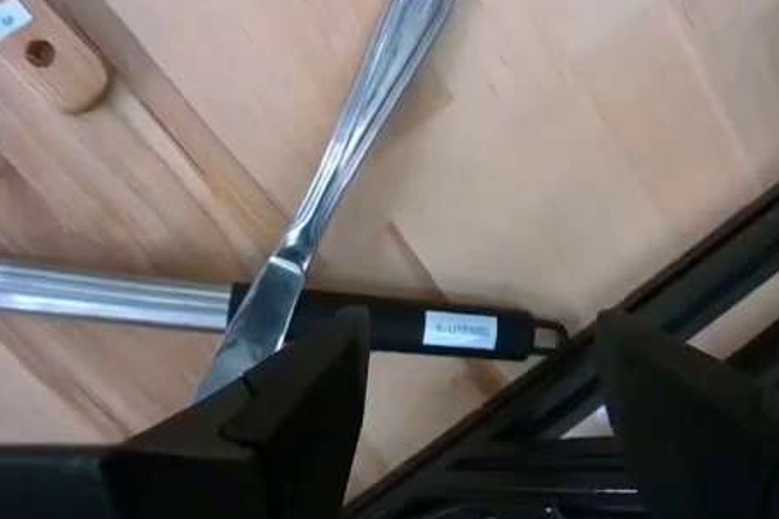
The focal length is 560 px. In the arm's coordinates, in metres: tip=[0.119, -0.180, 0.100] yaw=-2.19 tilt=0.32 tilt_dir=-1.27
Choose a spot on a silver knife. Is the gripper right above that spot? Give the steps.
Silver knife: at (422, 2)
Spot straight below the gripper: (409, 273)
Gap right in the image ≈ 0.003 m
Gap up in the image ≈ 0.094 m
Image right, in the arm's axes = (cos(yaw), sin(yaw)) = (cos(-2.19), sin(-2.19)) = (-0.580, -0.814)
Image up, in the arm's axes = (-sin(yaw), cos(yaw)) = (0.814, -0.580)
Move = gap right * image right + gap up * image up = 0.003 * (-0.580, -0.814) + 0.094 * (0.814, -0.580) = (0.075, -0.057) m
New position = tip + move = (0.119, -0.180) + (0.075, -0.057) = (0.194, -0.237) m
Distance to move = sqrt(0.075^2 + (-0.057)^2) = 0.094 m
Lined up (within 0.02 m)? 0.094 >= 0.02, so no
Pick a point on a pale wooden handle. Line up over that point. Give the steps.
Pale wooden handle: at (43, 50)
Spot straight below the gripper: (409, 273)
Gap right in the image ≈ -0.115 m
Gap up in the image ≈ 0.073 m
Image right, in the arm's axes = (cos(yaw), sin(yaw)) = (cos(-2.19), sin(-2.19)) = (-0.580, -0.814)
Image up, in the arm's axes = (-sin(yaw), cos(yaw)) = (0.814, -0.580)
Move = gap right * image right + gap up * image up = -0.115 * (-0.580, -0.814) + 0.073 * (0.814, -0.580) = (0.126, 0.051) m
New position = tip + move = (0.119, -0.180) + (0.126, 0.051) = (0.245, -0.129) m
Distance to move = sqrt(0.126^2 + 0.051^2) = 0.136 m
Lined up before the move (within 0.02 m)? 0.136 >= 0.02, so no
